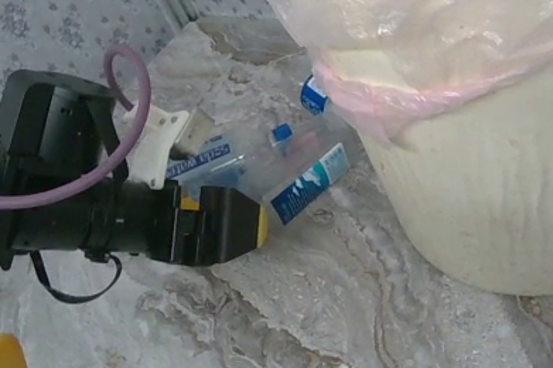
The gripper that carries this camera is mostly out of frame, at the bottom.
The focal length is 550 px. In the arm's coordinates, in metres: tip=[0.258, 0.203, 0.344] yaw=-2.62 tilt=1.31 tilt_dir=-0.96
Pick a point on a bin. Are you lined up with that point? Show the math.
Bin: pixel (502, 91)
Spot straight below the gripper: below the image
Gap right in the image ≈ 0.073 m
Gap up in the image ≈ 0.162 m
Image right, in the arm's axes = (cos(yaw), sin(yaw)) = (cos(-2.62), sin(-2.62)) = (-0.867, -0.498)
Image up, in the arm's axes = (-sin(yaw), cos(yaw)) = (0.498, -0.867)
Move = gap right × image right + gap up × image up = 0.073 × (-0.867, -0.498) + 0.162 × (0.498, -0.867) = (0.017, -0.177) m
New position = tip + move = (0.258, 0.203) + (0.017, -0.177) = (0.275, 0.026) m
Distance to move = √(0.017² + (-0.177)²) = 0.178 m
Lined up (within 0.02 m)? 0.178 ≥ 0.02, so no
